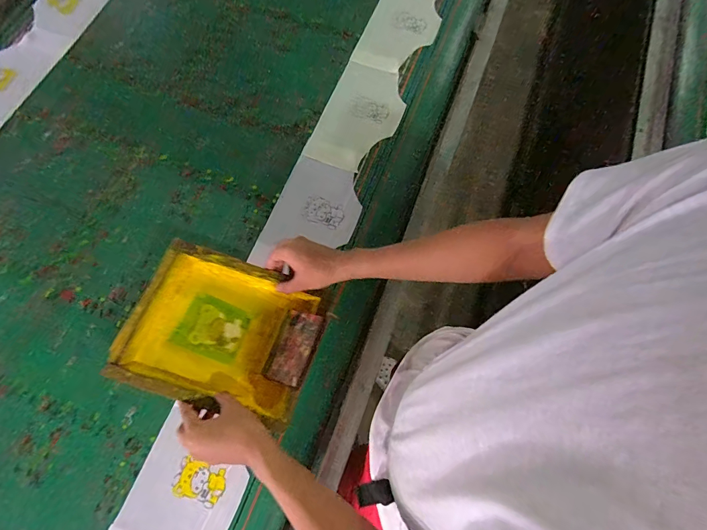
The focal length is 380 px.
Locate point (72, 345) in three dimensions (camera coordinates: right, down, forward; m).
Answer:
(-0.546, 0.156, 0.735)

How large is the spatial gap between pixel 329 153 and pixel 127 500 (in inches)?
30.21

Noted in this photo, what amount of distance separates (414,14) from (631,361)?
1.110m

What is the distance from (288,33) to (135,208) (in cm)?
48.3

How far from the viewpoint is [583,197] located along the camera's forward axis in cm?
38.4

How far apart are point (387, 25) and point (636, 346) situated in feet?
3.546

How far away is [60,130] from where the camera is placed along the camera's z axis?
0.840 metres

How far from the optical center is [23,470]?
646mm

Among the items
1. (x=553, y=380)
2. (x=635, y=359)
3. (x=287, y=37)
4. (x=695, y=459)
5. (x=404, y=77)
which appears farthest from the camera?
(x=404, y=77)

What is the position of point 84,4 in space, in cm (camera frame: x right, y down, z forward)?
(-75.4, -73.0, 105.8)

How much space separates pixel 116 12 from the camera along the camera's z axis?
752 mm

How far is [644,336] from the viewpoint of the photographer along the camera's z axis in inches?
8.64

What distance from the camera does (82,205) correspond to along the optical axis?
83.0 centimetres

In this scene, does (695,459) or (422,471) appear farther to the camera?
(422,471)

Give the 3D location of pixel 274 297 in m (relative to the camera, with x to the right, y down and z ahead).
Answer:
(-0.143, 0.059, 0.685)

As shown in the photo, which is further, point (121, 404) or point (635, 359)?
point (121, 404)

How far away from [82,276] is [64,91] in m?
0.412

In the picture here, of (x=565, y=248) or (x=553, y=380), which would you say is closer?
(x=553, y=380)

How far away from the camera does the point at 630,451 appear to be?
199 mm

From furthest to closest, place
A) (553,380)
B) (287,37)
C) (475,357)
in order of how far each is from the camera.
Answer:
(287,37), (475,357), (553,380)

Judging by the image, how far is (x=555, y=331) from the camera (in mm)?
284

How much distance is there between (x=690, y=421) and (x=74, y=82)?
111.3 centimetres

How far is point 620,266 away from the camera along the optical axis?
0.872ft
